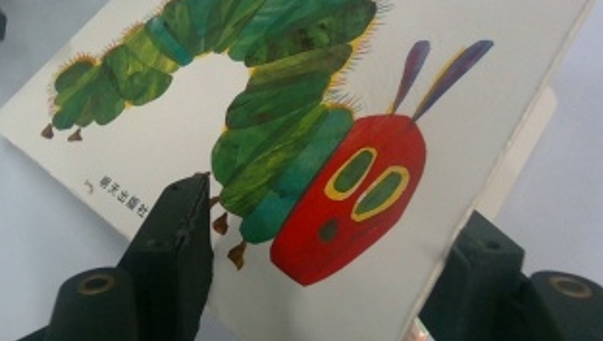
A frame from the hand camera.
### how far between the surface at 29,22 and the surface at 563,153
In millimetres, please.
about 251 millimetres

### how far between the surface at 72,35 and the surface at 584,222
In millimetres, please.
about 231 millimetres

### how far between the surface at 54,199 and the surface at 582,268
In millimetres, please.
about 191 millimetres

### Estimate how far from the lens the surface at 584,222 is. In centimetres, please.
about 14.5 centimetres

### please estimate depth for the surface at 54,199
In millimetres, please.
about 161 millimetres

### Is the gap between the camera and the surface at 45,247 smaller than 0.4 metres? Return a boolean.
true

